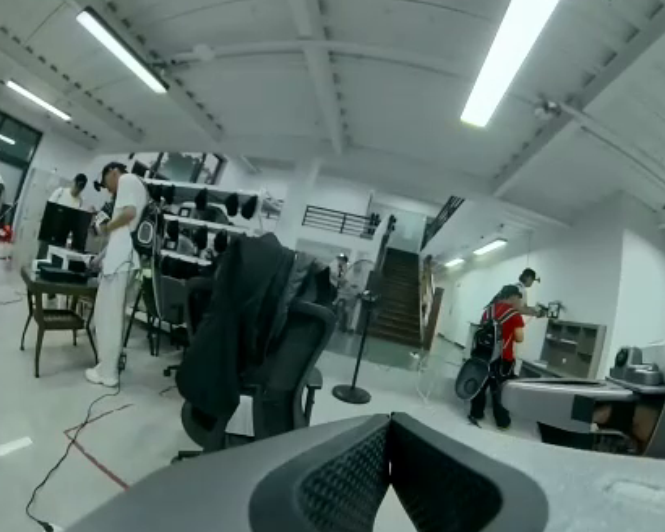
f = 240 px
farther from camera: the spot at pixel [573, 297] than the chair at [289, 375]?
yes
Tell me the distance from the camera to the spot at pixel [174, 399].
roughly 1.66 m
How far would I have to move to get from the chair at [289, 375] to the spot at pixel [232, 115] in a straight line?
roughly 3.47 m
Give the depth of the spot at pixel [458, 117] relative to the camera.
roughly 1.98 m
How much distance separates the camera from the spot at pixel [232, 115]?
roughly 3.07 m
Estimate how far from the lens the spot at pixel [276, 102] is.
roughly 2.65 m
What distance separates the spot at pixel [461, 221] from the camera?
roughly 4.16 m
